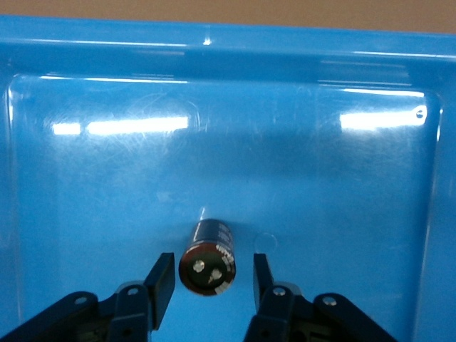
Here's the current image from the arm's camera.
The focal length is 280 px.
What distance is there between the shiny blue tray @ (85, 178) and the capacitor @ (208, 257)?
10.3 cm

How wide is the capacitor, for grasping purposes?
2.7 cm

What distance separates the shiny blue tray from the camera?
18.4 cm

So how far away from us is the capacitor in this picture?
14.2 cm

